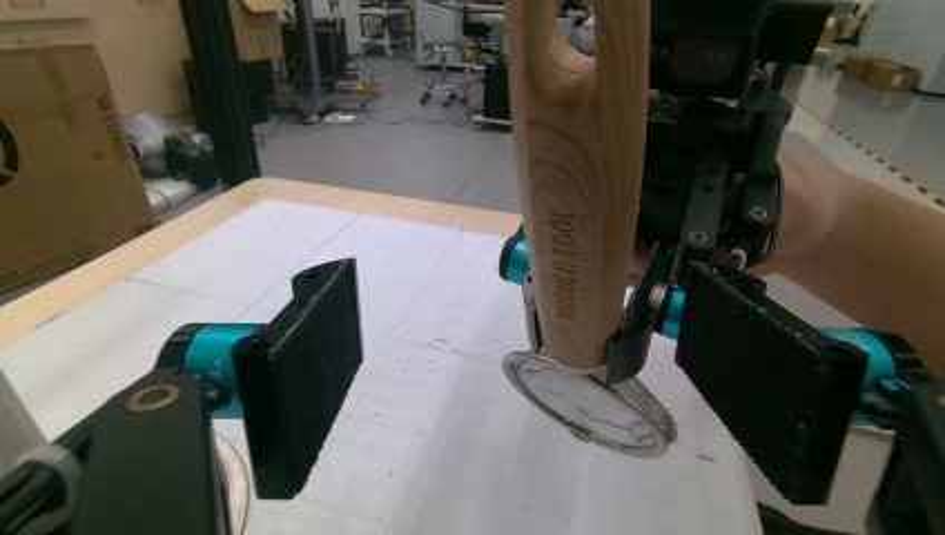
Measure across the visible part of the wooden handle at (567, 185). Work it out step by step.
True span ≈ 2.2 cm
Opposite edges: (520, 185), (638, 185)
Span in the image = 638 − 520 = 118 px
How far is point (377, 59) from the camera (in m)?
4.728
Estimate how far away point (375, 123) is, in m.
3.307
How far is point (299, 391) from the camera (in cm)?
7.6
